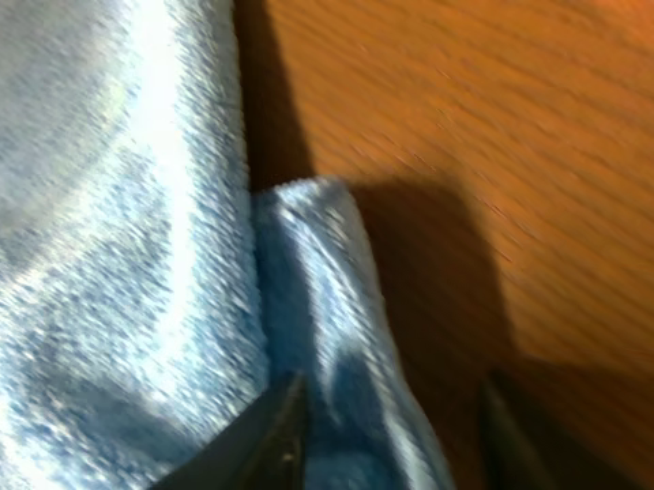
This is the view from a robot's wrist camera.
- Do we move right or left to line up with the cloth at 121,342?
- left
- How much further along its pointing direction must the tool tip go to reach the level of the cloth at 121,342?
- 29 millimeters
